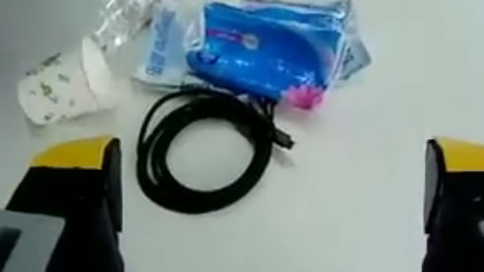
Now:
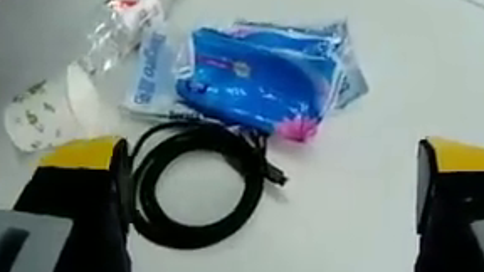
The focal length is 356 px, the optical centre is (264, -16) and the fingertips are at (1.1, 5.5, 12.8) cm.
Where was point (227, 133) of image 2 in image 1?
[236, 102]
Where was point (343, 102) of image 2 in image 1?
[347, 73]
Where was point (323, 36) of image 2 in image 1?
[328, 11]
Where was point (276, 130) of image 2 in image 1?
[283, 97]
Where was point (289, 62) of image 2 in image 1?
[297, 34]
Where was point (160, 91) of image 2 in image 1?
[171, 64]
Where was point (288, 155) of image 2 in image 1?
[295, 121]
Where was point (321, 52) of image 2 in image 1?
[326, 25]
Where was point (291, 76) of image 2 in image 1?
[298, 47]
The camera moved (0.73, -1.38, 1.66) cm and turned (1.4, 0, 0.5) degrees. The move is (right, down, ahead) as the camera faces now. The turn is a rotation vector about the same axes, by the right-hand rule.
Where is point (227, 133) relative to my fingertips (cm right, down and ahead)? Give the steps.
In image 1: (236, 102)
Lens distortion: too large to triangulate
Estimated depth: about 26.3 cm
Right of the camera: about -2.9 cm
Down from the camera: about 11.8 cm
Offset = (right, down, depth) - fingertips = (-2.9, 11.8, 26.3) - (1.1, 5.5, 12.8) = (-4.0, 6.3, 13.5) cm
Between the fingers? no
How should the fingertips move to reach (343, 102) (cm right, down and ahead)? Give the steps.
In image 1: (347, 73)
Lens distortion: too large to triangulate
Estimated depth: about 27.6 cm
Right of the camera: about 6.5 cm
Down from the camera: about 9.7 cm
Offset = (right, down, depth) - fingertips = (6.5, 9.7, 27.6) - (1.1, 5.5, 12.8) = (5.4, 4.2, 14.8) cm
Between the fingers? no
